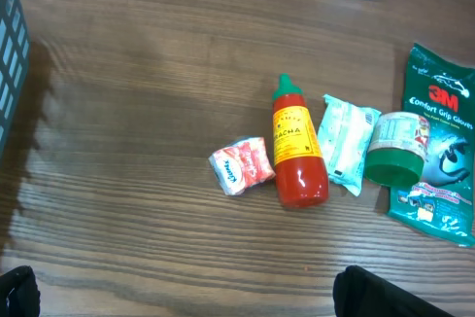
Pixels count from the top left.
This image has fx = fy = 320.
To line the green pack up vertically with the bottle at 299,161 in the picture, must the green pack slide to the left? yes
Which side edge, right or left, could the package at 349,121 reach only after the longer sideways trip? left
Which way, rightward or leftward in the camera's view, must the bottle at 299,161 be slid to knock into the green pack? rightward
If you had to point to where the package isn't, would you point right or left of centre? left
